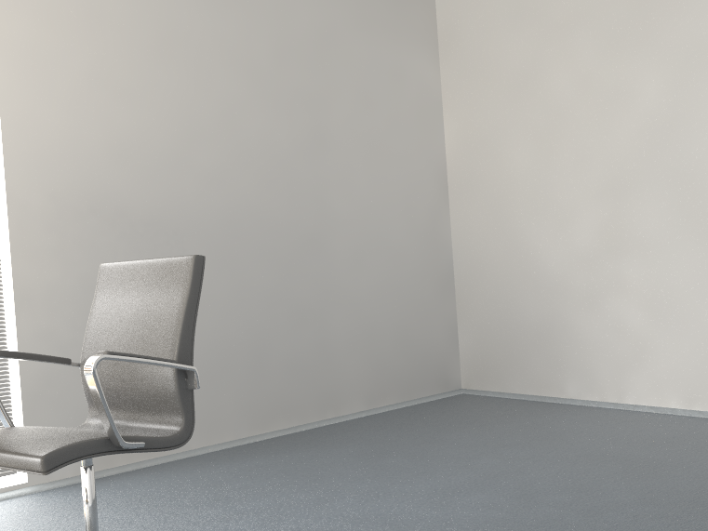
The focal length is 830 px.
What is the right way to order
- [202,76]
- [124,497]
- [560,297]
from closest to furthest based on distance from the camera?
[124,497], [202,76], [560,297]

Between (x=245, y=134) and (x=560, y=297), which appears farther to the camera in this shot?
(x=560, y=297)

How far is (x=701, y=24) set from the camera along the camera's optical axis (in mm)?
4502

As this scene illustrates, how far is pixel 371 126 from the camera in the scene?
545cm

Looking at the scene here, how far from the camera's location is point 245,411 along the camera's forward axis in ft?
15.4

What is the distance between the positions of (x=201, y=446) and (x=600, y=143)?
2928 millimetres

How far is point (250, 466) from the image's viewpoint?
4120mm

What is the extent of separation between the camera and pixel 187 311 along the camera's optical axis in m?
2.59

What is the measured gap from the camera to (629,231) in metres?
4.88

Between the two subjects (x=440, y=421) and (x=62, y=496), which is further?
(x=440, y=421)

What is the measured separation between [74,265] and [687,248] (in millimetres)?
3286

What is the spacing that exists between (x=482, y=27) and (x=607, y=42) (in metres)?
0.98

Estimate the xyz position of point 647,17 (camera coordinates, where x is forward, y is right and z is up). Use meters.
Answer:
(4.73, 1.66, 1.40)

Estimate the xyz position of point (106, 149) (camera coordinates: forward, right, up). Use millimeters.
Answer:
(4211, -1269, 596)

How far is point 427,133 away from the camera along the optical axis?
580 centimetres

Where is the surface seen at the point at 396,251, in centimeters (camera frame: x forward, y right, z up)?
(555, 29, 9)

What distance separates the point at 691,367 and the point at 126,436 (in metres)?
3.41

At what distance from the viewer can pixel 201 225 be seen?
4562 mm

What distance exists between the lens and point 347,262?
17.3 feet

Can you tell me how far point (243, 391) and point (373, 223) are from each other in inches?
57.1

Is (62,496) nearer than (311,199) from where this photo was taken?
Yes

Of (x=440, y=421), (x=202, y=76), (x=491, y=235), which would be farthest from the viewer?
(x=491, y=235)

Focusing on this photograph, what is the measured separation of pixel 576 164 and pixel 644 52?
2.46 feet
